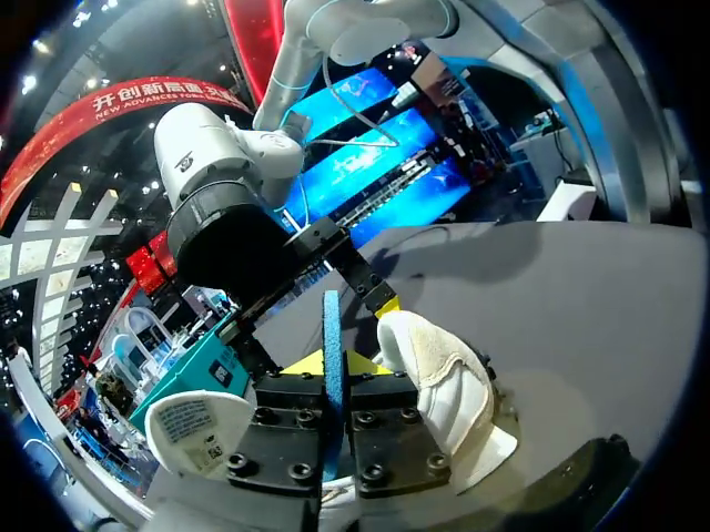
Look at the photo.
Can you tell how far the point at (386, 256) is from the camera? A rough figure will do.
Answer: 0.63m
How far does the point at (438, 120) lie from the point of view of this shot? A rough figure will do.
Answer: 3.26m
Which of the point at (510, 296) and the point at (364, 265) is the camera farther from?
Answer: the point at (510, 296)
